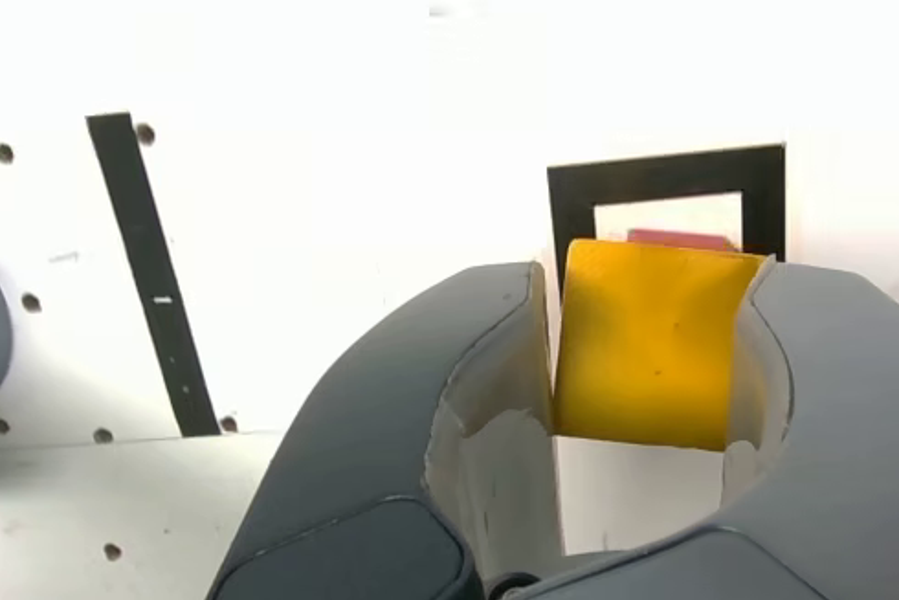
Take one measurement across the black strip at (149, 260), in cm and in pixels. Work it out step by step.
Physical size ≈ 14.8 cm
Endpoints: (106, 114), (201, 434)
Size in the image = sqrt((201 - 106)^2 + (434 - 114)^2) = 334 px
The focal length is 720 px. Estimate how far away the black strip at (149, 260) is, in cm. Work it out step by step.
Depth = focal length * physical size / size in the image = 720 * 14.8 / 334 = 31.9 cm
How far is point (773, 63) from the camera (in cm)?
28.0
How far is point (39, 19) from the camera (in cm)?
28.7
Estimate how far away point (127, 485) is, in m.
0.355
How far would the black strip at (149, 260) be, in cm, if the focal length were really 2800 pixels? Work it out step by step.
Depth = focal length * physical size / size in the image = 2800 * 14.8 / 334 = 124.1 cm
